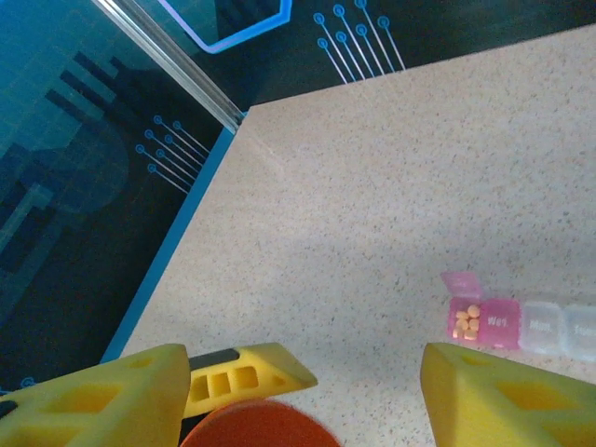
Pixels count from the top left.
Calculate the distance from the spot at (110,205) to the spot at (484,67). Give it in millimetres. Around 655 millimetres.
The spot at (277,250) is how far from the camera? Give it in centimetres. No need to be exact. Maybe 54 centimetres.
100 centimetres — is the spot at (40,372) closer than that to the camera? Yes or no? yes
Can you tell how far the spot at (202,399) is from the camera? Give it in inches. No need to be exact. Close to 7 inches.
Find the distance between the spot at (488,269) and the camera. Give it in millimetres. The depth is 351 millimetres.
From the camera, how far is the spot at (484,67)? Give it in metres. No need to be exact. The camera is 0.48 metres from the spot at (484,67).
